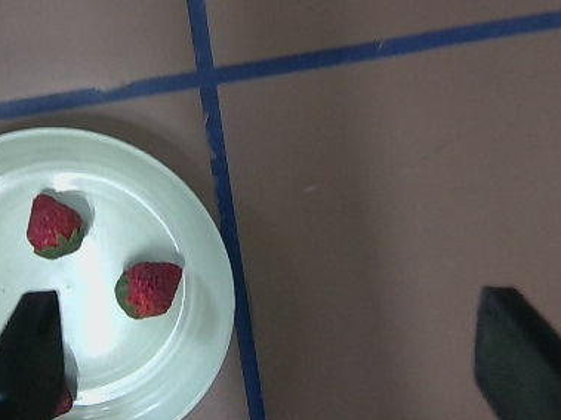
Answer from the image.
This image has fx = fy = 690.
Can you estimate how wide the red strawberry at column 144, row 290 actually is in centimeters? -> Approx. 3 cm.
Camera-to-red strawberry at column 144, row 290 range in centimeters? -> Approx. 38 cm.
